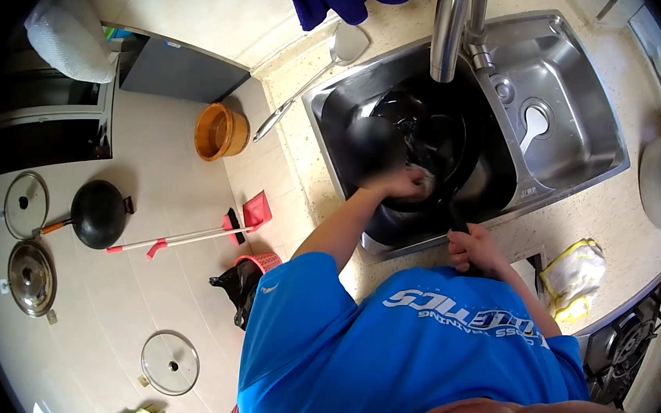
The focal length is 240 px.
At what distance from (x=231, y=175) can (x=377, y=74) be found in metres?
1.55

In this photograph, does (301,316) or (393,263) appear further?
(393,263)

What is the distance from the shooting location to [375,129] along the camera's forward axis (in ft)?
1.90

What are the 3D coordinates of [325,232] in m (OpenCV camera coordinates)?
(-0.008, 0.041, 0.386)

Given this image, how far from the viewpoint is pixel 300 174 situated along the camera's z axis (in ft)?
1.71

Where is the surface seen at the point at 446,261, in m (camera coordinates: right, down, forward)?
(0.222, 0.103, 0.417)

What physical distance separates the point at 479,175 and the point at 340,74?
0.39 meters

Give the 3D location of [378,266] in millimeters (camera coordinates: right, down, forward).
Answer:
(96, 121, 471)

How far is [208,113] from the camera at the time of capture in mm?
1426

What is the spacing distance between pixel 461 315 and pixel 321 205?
357 millimetres

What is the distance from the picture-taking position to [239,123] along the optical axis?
144.7cm

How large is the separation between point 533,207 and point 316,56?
54.5 cm

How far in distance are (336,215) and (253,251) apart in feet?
4.90

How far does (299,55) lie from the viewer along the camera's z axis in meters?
0.49

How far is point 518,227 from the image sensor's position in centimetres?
34.6

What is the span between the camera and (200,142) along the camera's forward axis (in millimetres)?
1535

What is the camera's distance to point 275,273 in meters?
0.30

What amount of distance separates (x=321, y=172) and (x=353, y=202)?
0.12m

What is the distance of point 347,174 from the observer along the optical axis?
0.56 m
